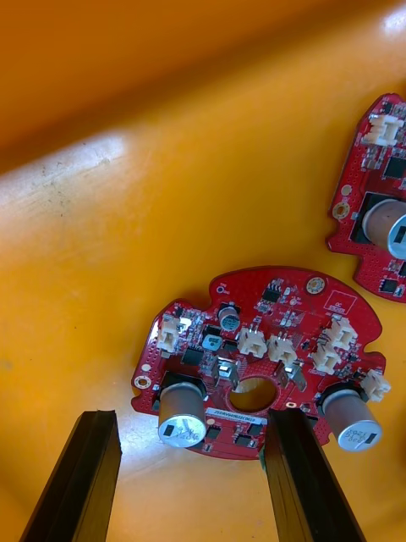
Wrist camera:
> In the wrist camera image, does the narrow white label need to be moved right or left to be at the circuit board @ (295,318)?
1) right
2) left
1
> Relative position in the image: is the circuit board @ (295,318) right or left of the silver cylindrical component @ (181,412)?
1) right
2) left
1
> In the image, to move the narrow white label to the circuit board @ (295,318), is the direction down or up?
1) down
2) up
2
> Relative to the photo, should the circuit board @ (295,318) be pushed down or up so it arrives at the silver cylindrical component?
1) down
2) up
1
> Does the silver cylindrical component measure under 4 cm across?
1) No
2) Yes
2
